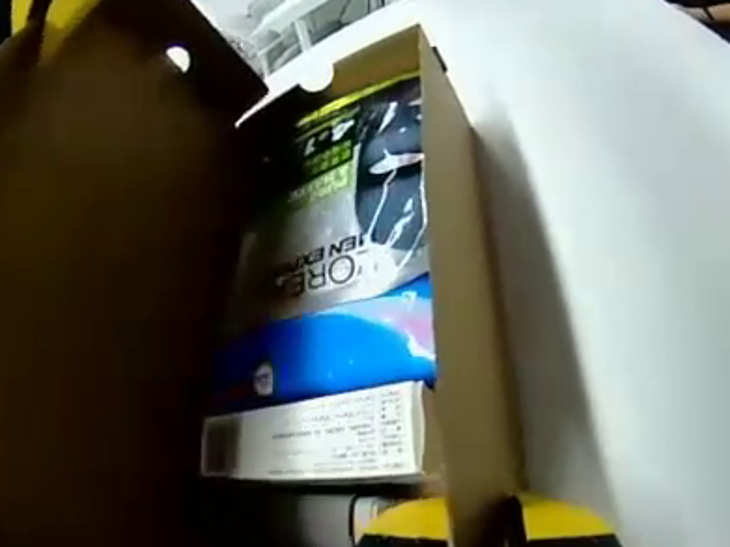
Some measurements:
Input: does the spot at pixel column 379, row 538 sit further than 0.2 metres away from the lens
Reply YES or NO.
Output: NO
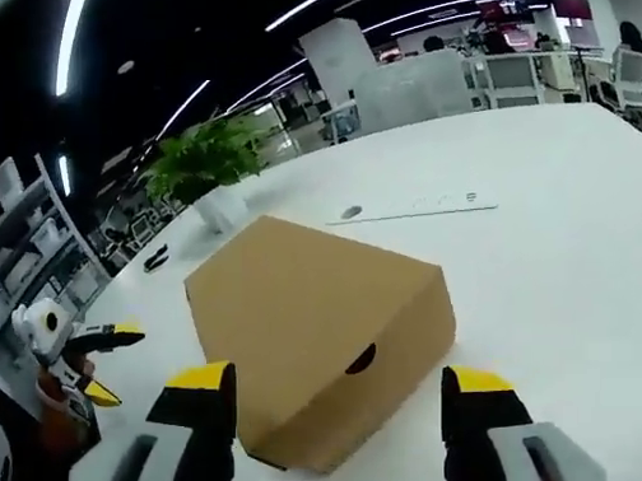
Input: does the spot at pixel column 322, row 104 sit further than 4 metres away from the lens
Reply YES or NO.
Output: YES
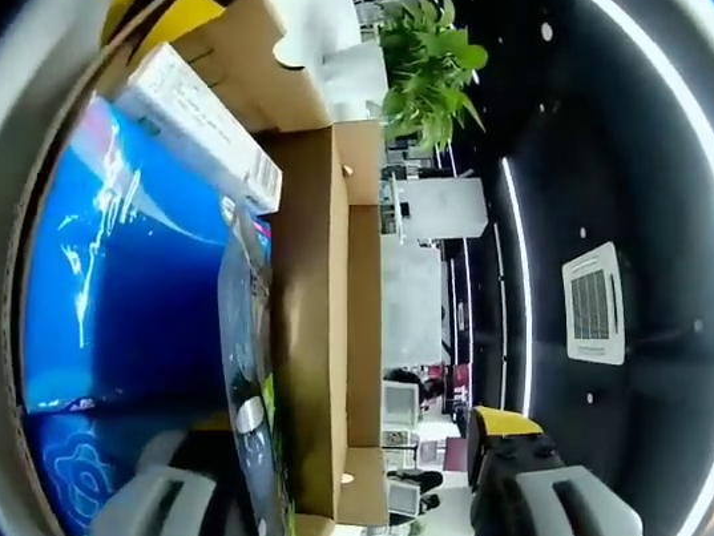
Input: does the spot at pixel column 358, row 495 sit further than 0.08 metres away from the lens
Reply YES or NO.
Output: YES
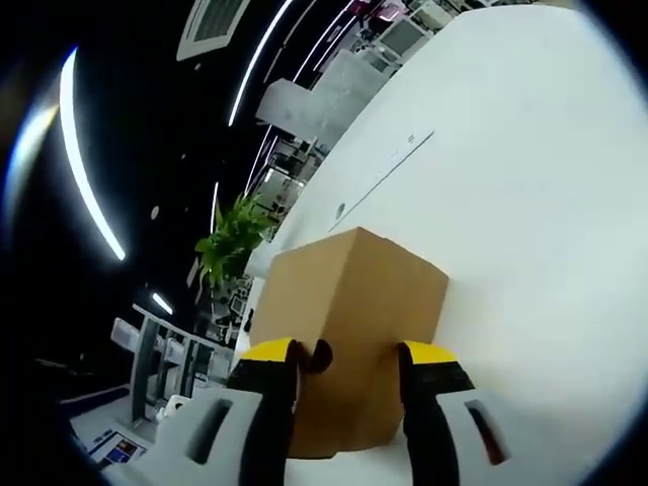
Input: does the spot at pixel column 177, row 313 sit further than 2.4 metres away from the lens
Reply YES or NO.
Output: YES
